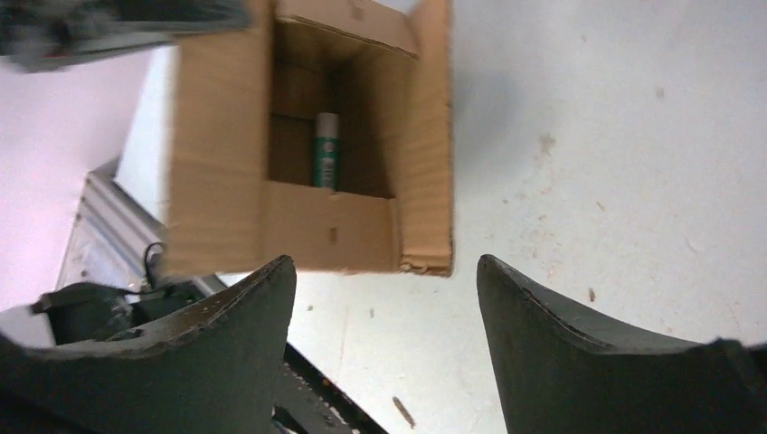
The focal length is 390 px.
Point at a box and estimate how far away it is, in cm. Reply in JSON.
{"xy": [347, 58], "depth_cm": 28.4}
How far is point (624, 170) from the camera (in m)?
0.25
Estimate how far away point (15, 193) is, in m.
0.52
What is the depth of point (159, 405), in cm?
6.3
